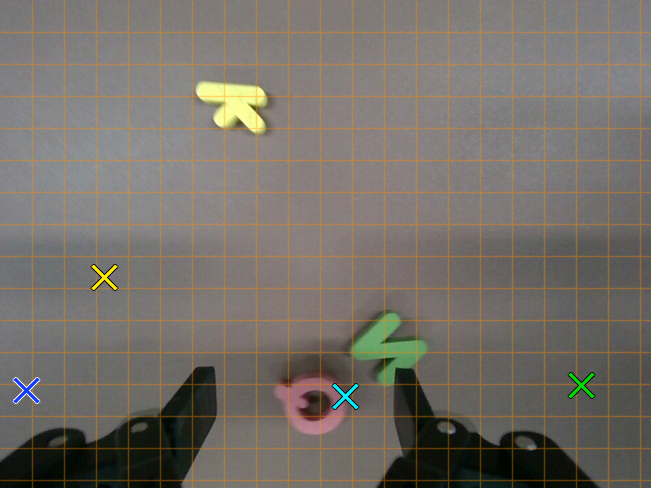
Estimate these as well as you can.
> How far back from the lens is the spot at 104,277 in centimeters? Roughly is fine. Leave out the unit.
21
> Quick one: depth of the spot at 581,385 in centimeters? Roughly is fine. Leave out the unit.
21
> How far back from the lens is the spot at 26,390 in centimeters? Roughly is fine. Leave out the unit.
22
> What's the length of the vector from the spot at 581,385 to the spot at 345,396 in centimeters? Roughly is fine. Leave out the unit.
13
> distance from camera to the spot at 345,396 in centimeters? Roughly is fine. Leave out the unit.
22
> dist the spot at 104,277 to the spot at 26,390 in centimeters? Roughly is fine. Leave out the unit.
8
